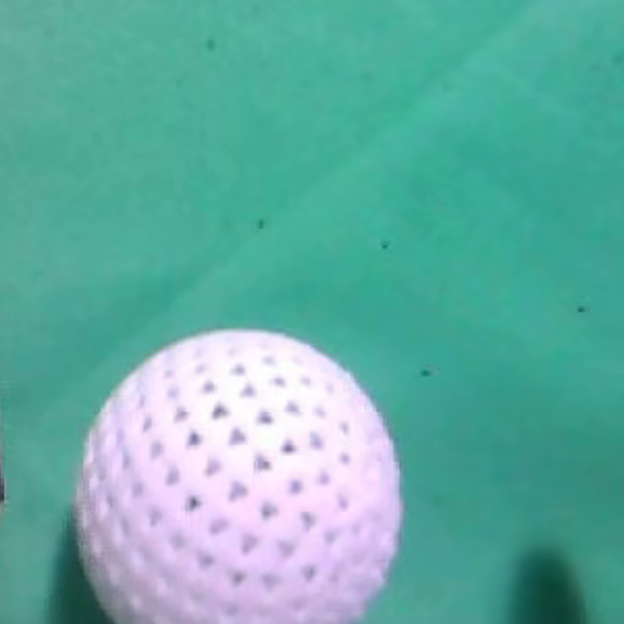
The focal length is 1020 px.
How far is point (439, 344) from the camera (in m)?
0.161
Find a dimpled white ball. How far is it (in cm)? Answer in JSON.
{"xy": [238, 508], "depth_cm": 11.1}
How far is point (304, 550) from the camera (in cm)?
11.2
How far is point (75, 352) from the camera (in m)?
0.155
